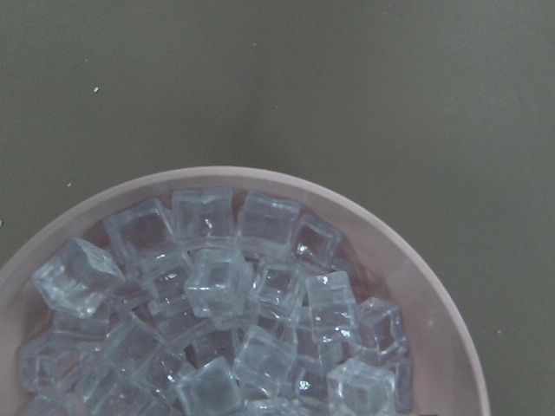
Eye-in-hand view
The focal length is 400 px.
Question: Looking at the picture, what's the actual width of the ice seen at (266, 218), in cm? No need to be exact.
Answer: approximately 2 cm

